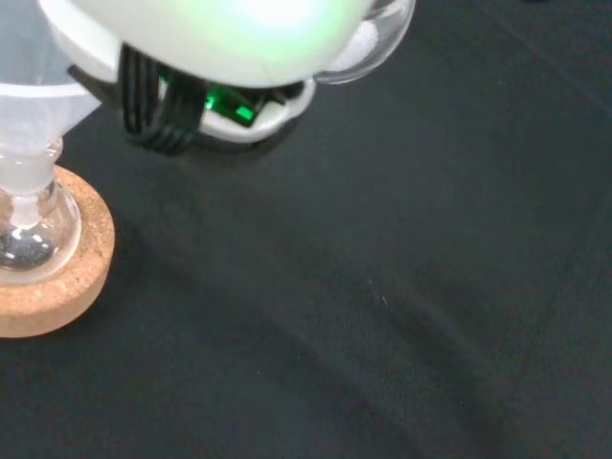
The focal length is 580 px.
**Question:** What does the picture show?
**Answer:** It shows a funnel in a glass flask on a cork ring, beside a white device glowing green over a dark cloth.

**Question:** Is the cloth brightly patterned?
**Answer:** No, it's plain and dark.

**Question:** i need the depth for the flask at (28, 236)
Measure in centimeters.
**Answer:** Roughly 24.0 cm.

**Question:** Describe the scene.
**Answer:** A glass flask with a translucent funnel in its neck sits on a cork ring at the left, on a dark cloth. At the top, a white rounded device with a green glow and black cables blocks part of the view. Behind it is part of a clear, rounded container with something white in it.

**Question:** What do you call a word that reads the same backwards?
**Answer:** A palindrome.

